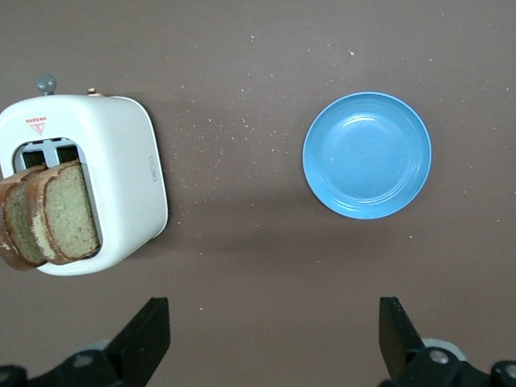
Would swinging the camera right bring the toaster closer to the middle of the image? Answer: no
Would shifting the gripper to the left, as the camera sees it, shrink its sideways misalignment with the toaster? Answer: yes
